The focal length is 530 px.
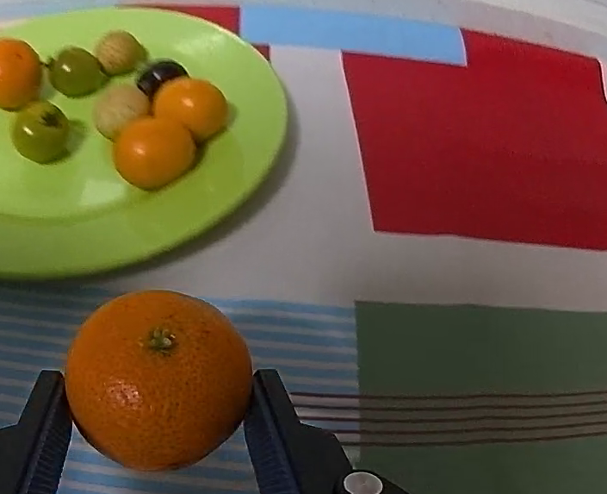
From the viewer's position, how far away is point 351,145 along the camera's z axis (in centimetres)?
27.4

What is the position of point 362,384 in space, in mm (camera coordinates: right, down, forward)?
(23, 50, 190)

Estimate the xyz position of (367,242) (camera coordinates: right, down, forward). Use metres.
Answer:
(0.028, -0.002, 0.233)

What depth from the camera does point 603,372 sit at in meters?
0.208

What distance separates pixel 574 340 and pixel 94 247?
8.31 inches

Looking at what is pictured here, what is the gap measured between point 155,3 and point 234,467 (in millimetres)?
300

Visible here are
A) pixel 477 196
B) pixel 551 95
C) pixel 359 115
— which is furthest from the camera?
pixel 551 95

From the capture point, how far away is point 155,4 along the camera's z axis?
0.326 meters

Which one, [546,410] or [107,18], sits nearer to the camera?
[546,410]

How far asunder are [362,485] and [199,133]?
18.7cm

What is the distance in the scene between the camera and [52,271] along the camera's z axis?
7.03 inches

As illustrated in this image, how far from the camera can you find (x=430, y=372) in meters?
0.197

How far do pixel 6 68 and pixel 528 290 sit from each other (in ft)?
0.922

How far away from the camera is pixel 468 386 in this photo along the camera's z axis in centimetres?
19.5

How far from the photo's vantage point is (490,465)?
0.576 ft

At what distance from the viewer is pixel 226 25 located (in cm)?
32.1

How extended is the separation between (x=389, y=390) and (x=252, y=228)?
3.56 inches

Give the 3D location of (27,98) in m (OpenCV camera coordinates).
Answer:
(-0.145, -0.082, 0.249)

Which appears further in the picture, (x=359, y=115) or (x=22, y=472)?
(x=359, y=115)

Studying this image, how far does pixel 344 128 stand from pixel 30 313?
0.185 m

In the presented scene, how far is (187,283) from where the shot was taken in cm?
20.6

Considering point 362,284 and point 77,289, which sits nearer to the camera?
point 77,289

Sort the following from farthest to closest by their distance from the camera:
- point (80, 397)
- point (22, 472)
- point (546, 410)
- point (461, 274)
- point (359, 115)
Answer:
point (359, 115), point (461, 274), point (546, 410), point (80, 397), point (22, 472)
